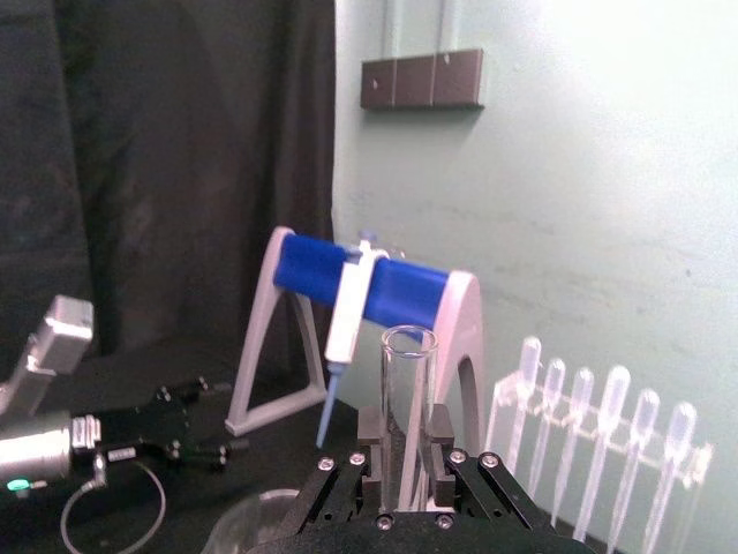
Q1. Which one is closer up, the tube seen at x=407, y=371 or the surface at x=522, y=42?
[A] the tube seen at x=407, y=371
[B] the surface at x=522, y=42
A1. [A]

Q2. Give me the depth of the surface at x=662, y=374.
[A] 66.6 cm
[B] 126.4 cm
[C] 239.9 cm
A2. [A]

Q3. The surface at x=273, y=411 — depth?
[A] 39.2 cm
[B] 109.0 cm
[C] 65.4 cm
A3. [C]

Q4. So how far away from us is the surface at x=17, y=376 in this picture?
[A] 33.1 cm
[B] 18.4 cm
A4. [A]

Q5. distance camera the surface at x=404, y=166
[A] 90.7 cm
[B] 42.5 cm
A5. [A]

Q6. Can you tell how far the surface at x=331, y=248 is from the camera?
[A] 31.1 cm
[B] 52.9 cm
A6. [B]

